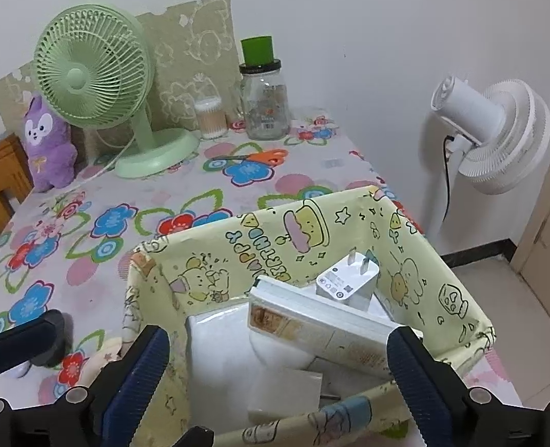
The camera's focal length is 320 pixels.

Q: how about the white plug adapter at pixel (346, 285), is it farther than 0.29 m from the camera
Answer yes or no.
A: No.
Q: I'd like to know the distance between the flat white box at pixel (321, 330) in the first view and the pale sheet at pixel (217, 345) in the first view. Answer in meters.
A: 0.098 m.
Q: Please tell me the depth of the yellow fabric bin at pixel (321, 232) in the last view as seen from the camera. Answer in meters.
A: 0.245 m.
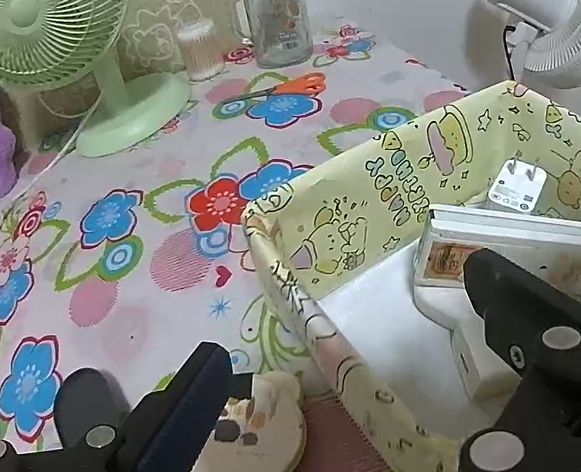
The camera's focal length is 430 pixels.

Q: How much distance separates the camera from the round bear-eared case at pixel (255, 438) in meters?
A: 0.213 m.
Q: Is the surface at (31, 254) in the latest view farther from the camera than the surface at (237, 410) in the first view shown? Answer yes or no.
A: Yes.
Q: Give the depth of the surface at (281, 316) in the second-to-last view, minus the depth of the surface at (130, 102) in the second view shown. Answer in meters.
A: -0.323 m.
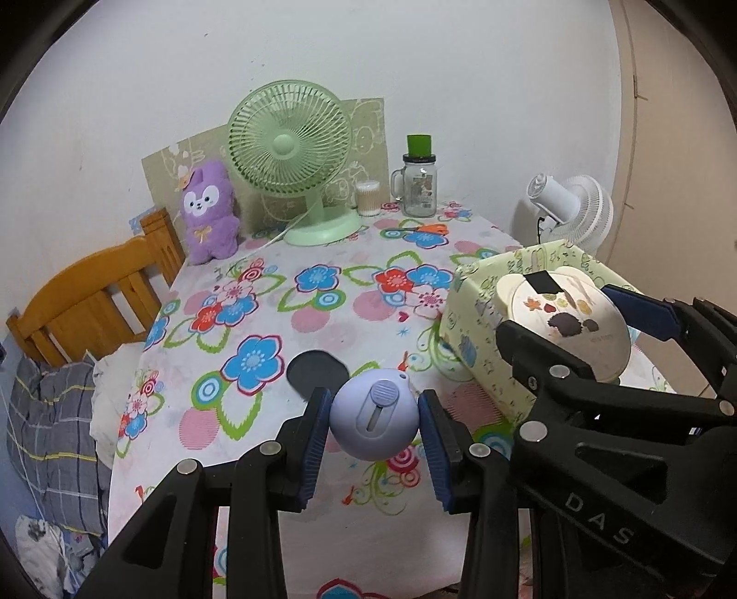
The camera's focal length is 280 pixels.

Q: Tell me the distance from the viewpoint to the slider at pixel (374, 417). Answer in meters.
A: 0.111 m.
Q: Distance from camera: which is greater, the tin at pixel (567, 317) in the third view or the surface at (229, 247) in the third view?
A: The surface at (229, 247) in the third view.
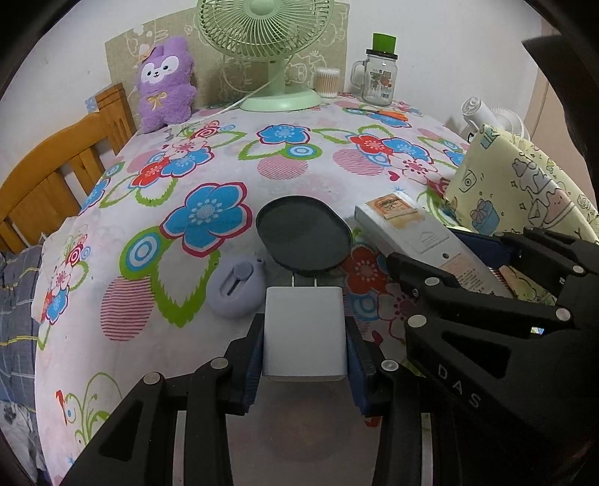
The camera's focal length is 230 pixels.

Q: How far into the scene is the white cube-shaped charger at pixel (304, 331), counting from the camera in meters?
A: 0.101 m.
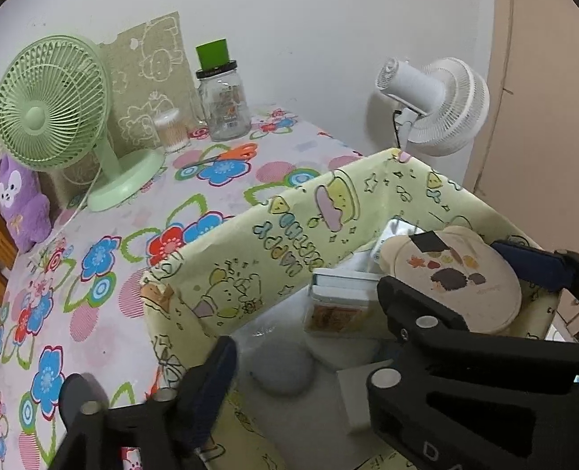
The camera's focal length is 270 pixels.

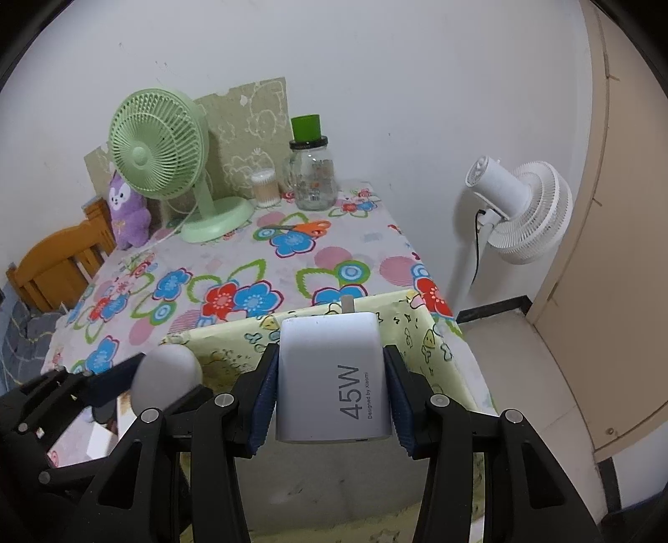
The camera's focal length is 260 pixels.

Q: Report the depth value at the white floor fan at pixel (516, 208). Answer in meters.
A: 0.466 m.
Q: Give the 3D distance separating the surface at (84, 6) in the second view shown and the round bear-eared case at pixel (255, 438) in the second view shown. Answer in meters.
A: 0.392 m.
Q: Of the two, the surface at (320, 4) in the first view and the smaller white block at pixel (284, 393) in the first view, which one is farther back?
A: The surface at (320, 4) in the first view.
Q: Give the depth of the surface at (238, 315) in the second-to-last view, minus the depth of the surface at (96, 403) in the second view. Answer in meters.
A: -0.063 m.
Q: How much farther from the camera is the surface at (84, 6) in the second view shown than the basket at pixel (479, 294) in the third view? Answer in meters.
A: 0.116 m.
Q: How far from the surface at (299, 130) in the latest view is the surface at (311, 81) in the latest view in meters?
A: 0.170 m.
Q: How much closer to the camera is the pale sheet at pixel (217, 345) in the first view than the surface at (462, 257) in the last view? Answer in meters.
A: 0.560 m.
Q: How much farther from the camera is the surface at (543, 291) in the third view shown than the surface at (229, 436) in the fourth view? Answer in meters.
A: 0.037 m.
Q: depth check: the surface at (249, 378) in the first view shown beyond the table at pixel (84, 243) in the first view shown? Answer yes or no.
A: No.
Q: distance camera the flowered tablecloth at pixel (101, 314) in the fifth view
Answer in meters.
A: 0.240 m.
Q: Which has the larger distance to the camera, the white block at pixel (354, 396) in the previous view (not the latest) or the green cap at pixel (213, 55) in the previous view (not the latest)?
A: The green cap.
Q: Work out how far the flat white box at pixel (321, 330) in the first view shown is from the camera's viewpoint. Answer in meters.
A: 0.193 m.
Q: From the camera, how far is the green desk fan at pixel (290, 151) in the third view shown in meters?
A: 0.372 m.
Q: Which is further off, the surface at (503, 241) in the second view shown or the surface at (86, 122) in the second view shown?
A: The surface at (86, 122) in the second view shown.
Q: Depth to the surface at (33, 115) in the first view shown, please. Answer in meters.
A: 0.504 m.
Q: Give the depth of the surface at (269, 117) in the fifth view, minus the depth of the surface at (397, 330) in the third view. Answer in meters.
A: 0.183 m.
